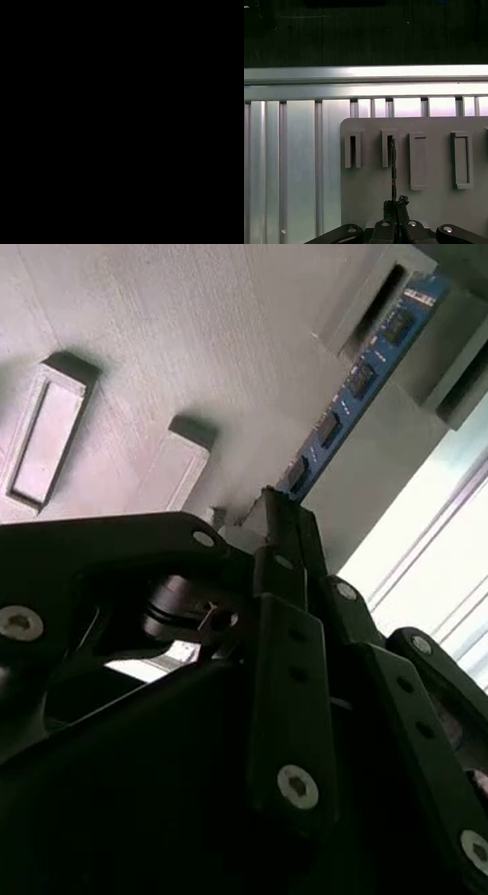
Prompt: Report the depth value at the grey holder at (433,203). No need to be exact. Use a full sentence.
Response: The range from the camera to the grey holder at (433,203) is 21cm.

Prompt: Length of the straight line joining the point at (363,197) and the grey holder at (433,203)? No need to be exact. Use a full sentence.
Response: Taking depth into account, the point at (363,197) and the grey holder at (433,203) are 7cm apart.

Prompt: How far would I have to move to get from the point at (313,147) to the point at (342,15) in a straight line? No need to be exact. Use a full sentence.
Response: The distance of the point at (313,147) from the point at (342,15) is about 102cm.

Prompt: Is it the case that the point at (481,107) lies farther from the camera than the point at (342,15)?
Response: no

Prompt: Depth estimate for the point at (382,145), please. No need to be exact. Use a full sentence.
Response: By my estimate, the point at (382,145) is 20cm from the camera.

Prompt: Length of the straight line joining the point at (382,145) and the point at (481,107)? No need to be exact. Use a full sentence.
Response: The point at (382,145) and the point at (481,107) are 12cm apart.

